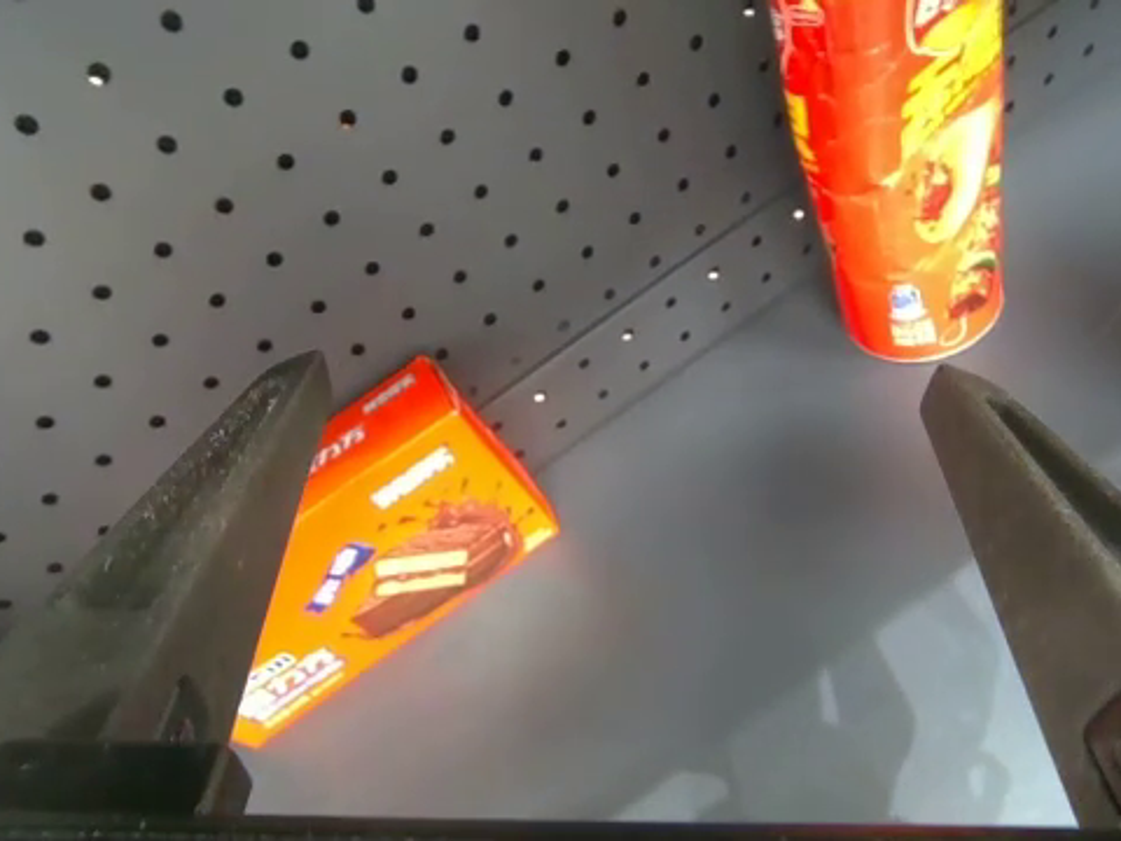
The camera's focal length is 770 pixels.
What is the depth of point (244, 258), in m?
0.260
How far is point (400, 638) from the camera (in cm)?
34.6
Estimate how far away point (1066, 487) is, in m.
0.093
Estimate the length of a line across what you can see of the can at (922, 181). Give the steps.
Actual size: about 7.2 cm
Edges: (806, 181), (998, 181)
Apparent size = 998 - 806 = 192 px
